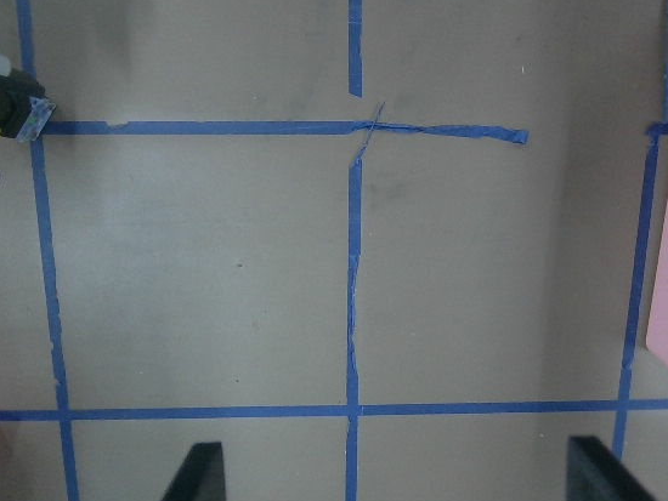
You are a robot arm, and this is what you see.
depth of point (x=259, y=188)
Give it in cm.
44.3 centimeters
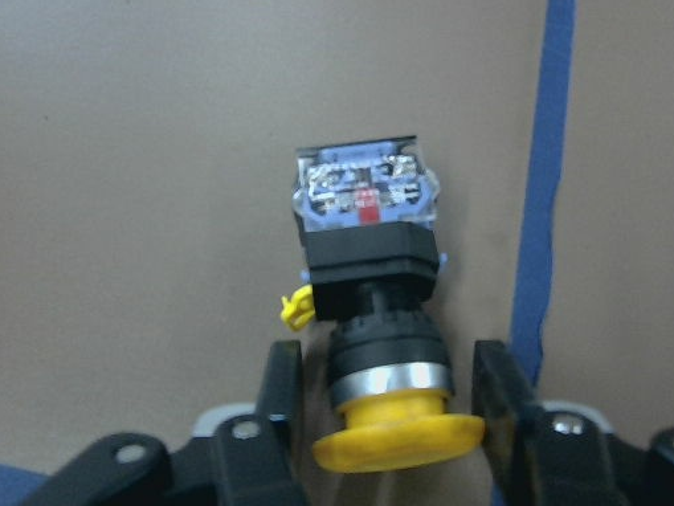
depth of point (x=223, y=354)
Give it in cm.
17.3 centimeters
